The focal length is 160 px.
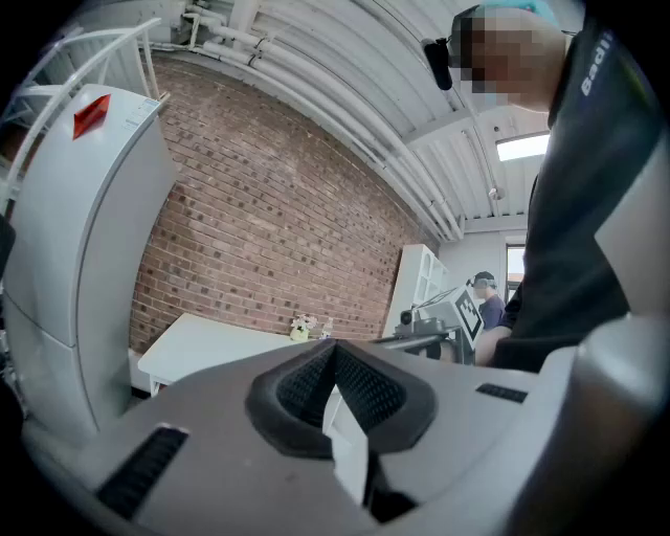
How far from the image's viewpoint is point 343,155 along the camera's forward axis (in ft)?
4.58

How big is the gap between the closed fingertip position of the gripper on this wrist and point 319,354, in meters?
0.03

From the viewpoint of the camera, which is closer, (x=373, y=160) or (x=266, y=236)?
(x=266, y=236)

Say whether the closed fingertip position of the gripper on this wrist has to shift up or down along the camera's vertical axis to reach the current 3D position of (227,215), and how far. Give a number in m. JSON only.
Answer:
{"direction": "up", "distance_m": 0.386}

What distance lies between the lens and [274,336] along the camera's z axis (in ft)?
3.35

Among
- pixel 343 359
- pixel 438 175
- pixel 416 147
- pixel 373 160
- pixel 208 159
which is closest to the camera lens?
pixel 343 359

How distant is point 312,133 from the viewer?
46.39 inches

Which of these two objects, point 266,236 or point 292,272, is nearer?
point 266,236

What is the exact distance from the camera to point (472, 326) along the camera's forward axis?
147 millimetres

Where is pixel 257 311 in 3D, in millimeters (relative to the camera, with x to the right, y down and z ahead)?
(-538, 307, 998)

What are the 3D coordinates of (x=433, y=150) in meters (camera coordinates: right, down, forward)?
(1.213, -1.439, 1.487)

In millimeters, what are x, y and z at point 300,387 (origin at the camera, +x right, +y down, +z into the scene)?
(-19, 66, 72)

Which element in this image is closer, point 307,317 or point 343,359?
point 343,359

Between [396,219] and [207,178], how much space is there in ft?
6.41

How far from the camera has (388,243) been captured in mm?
1797

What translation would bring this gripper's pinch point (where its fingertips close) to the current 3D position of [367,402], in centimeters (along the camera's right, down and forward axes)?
(1.0, 2.3, -3.8)

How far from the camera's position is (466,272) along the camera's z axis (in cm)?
237.5

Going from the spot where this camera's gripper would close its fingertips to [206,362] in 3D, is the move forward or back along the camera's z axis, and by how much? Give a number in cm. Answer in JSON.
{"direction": "forward", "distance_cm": 35.2}

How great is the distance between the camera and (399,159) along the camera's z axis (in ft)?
4.88

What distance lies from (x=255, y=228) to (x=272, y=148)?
65.8 cm

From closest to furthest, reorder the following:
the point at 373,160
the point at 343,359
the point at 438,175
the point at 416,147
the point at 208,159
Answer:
1. the point at 343,359
2. the point at 208,159
3. the point at 416,147
4. the point at 373,160
5. the point at 438,175

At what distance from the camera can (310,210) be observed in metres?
1.21

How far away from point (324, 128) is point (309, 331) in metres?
1.85

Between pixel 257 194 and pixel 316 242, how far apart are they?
571mm

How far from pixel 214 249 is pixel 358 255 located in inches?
47.10

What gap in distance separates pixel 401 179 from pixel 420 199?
487mm

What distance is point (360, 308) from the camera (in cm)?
155.6
